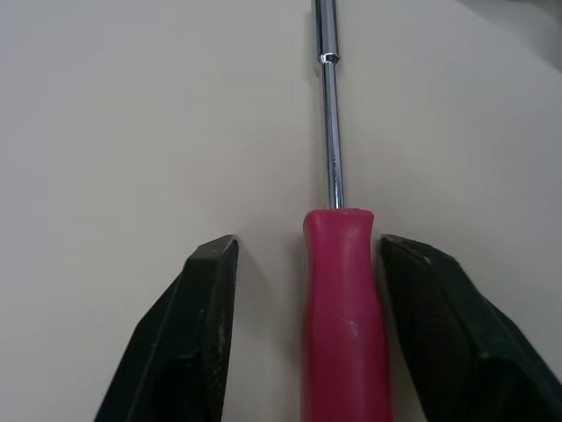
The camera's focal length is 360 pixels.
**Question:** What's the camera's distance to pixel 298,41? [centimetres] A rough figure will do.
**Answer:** 13 cm.

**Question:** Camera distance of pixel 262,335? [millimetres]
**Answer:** 95 mm.

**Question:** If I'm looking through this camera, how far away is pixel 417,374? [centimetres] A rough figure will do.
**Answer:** 8 cm.

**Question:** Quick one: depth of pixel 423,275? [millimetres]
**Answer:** 81 mm.

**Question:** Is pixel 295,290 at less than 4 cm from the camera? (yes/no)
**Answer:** No.

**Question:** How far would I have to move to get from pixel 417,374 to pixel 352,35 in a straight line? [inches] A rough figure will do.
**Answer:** 4 in.

